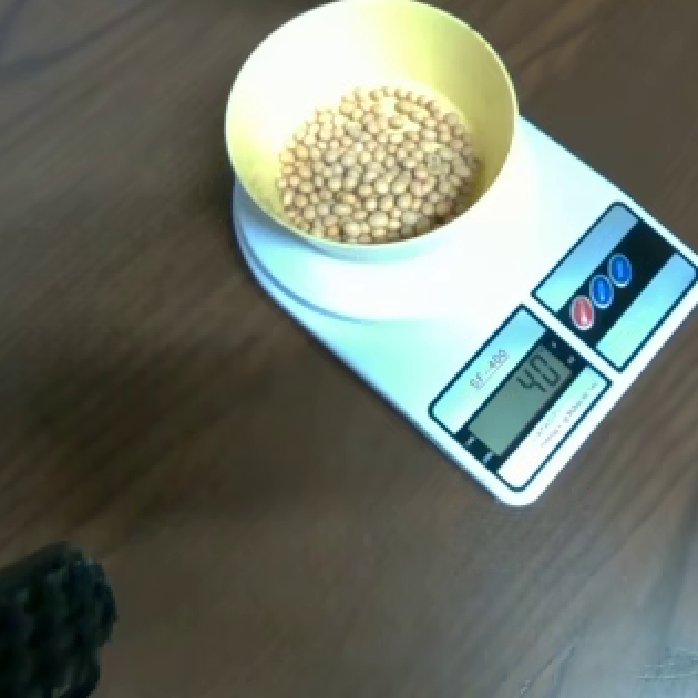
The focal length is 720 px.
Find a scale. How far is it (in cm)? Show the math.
Position in the image: (501, 333)
Endpoints: (359, 373), (554, 142)
Apparent span = √((554 - 359)² + (373 - 142)²) = 302 px
Physical span ≈ 14.9 cm
Distance = focal length × physical span / apparent span = 720 × 14.9 / 302 = 35.5 cm
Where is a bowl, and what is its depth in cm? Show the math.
Position in the image: (368, 40)
Endpoints: (227, 129), (515, 129)
Apparent span = 515 - 227 = 288 px
Physical span ≈ 11.8 cm
Distance = focal length × physical span / apparent span = 720 × 11.8 / 288 = 29.5 cm
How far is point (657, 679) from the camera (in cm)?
30.0
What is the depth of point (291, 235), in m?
0.309
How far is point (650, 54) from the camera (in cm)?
40.7
